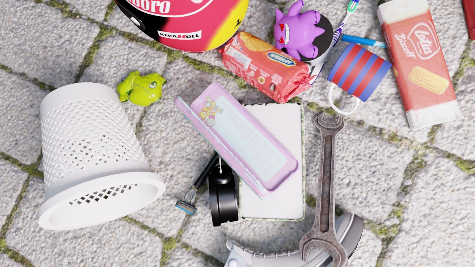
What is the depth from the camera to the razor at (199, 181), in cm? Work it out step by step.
Edges: (220, 156), (179, 208)
Real size parallel to the image plane ≈ 12.1 cm
Size in the image = √((220 − 179)² + (208 − 156)²) = 66 px
Focal length ≈ 340 px
Depth = focal length × real size / size in the image = 340 × 12.1 / 66 = 62.3 cm
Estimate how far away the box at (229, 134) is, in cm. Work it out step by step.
Edges: (176, 97), (267, 195)
Real size parallel to the image plane ≈ 21.3 cm
Size in the image = √((267 − 176)² + (195 − 97)²) = 134 px
Depth = focal length × real size / size in the image = 340 × 21.3 / 134 = 54.0 cm
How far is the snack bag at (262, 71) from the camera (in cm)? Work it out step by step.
Edges: (228, 42), (304, 91)
Real size parallel to the image plane ≈ 15.7 cm
Size in the image = √((304 − 228)² + (91 − 42)²) = 90 px
Depth = focal length × real size / size in the image = 340 × 15.7 / 90 = 59.3 cm
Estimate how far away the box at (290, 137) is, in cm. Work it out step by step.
Edges: (272, 103), (272, 220)
Real size parallel to the image plane ≈ 20.5 cm
Size in the image = 220 − 103 = 117 px
Depth = focal length × real size / size in the image = 340 × 20.5 / 117 = 59.6 cm
